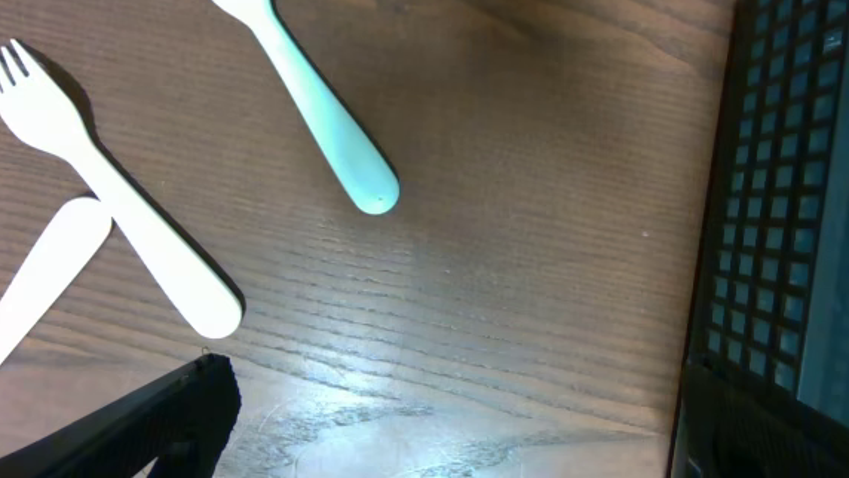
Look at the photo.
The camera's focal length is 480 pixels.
in-hand camera vertical offset from the gripper's centerline to the white fork seen at (37, 109) (mm; positive means down): -21
fingertip distance (the white handle seen at (73, 235)) (mm): 206
fingertips to the white fork seen at (37, 109) along approach axis (mm): 133
end effector to the black basket seen at (809, 328) axial (mm): 56
the white fork seen at (37, 109) side-to-side offset relative to the gripper (mm; positive means right): -180
the black basket seen at (809, 328) L-R distance from jaws (mm; count right as positive): +119
